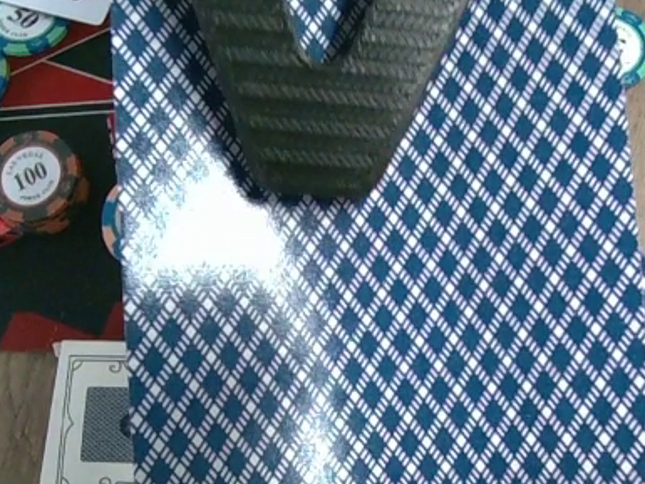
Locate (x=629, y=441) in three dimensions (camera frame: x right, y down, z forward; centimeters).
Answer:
(3.4, 2.2, 6.8)

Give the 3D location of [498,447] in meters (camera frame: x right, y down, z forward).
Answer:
(0.019, 0.023, 0.069)

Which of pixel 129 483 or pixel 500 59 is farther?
pixel 129 483

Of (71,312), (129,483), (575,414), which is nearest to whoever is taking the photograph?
(575,414)

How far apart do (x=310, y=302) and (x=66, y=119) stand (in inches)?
10.92

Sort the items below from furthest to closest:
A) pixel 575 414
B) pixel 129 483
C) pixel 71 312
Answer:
pixel 71 312, pixel 129 483, pixel 575 414

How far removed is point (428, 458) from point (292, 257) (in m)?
0.03

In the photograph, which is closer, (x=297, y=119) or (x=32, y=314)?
(x=297, y=119)

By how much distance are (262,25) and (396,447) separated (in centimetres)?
4.8

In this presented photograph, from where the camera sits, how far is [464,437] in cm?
7.0

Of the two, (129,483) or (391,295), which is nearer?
(391,295)

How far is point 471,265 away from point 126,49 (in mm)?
46

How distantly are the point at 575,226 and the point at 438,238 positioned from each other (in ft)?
0.05

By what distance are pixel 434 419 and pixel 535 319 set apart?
0.02 m

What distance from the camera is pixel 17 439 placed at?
0.937ft

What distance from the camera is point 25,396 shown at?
290mm

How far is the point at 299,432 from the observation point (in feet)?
0.24

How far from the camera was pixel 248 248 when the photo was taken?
7.6 centimetres

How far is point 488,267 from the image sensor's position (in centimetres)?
7.3

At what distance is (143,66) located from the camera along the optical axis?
7.8 centimetres

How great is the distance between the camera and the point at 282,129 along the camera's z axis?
0.244ft

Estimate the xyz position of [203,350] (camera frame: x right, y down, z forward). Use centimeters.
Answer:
(-1.3, 1.2, 7.5)

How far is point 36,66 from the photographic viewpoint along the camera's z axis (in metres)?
0.33
